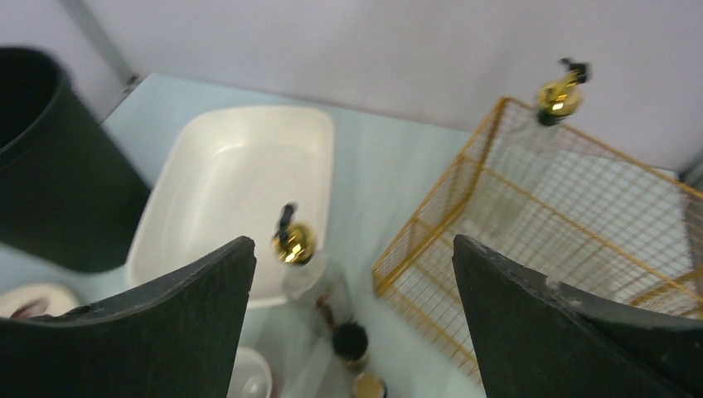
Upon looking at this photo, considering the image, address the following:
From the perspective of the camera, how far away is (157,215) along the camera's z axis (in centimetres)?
55.3

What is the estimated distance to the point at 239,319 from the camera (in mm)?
129

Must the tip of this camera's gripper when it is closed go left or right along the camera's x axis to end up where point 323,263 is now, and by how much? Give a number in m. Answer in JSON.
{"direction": "left", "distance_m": 0.028}

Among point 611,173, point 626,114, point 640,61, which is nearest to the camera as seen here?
point 640,61

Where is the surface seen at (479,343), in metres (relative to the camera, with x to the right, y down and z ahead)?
(0.042, 0.047, 0.118)

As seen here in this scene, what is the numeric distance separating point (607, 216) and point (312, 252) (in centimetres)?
51.9

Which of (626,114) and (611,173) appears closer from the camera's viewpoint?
(626,114)

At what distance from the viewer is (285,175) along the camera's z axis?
25.67 inches

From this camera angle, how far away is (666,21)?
44.6cm

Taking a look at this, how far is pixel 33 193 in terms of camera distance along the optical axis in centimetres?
40.3

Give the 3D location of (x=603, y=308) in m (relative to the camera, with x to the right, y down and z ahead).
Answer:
(0.051, 0.022, 0.073)

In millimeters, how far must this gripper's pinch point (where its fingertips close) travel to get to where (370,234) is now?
432

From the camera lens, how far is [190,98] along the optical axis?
2.594 ft

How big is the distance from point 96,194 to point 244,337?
279 mm

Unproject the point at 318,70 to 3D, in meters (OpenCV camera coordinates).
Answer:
(-0.069, -0.251, 0.684)

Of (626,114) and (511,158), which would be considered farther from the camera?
(626,114)

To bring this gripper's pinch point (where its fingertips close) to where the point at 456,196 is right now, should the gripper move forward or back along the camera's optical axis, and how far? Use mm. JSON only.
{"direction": "forward", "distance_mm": 360}

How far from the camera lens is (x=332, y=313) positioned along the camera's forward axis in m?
0.385

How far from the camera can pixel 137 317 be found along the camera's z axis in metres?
0.069

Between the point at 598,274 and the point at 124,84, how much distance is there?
1070 mm

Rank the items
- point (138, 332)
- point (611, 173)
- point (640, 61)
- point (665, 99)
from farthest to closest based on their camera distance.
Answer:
point (611, 173), point (665, 99), point (640, 61), point (138, 332)

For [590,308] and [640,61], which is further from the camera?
[640,61]

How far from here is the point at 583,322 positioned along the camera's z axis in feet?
0.216

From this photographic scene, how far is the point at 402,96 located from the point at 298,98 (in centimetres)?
22.9

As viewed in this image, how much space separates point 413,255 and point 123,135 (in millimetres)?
651

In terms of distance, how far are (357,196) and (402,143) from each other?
0.145m

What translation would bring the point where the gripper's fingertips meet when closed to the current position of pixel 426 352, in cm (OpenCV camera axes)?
(9.7, 18.7, 32.8)
